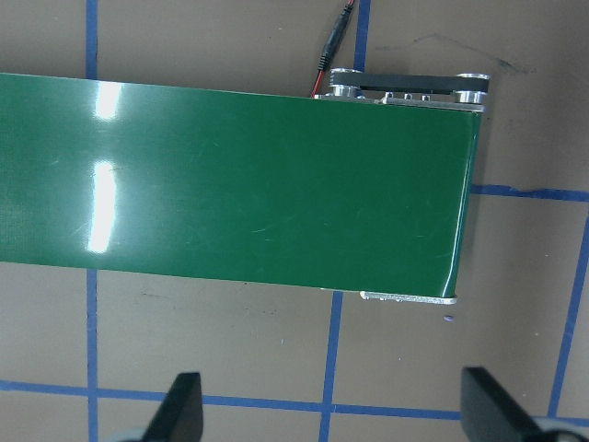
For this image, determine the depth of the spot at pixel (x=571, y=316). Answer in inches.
16.9 inches
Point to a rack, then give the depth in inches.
no rack visible
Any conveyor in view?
yep
